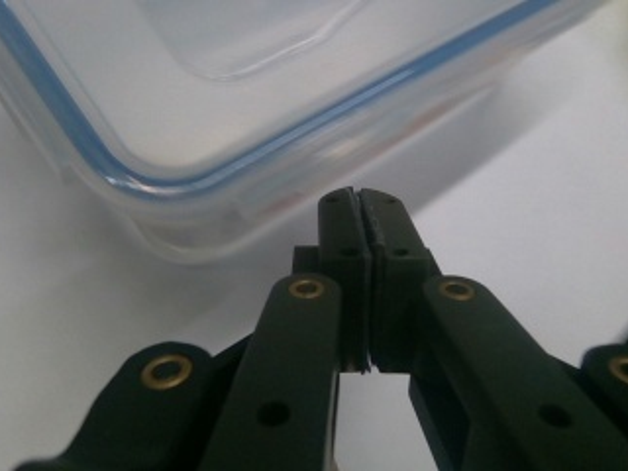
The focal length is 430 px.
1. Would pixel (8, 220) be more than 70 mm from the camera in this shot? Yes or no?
Yes.
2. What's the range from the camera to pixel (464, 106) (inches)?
The depth is 7.5 in.
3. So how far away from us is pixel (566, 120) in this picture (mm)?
About 203 mm from the camera.
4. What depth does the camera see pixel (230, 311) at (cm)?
That's 13.9 cm.
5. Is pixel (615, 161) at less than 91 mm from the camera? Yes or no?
No.
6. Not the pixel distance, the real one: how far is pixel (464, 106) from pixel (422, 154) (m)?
Roughly 0.036 m in a straight line.
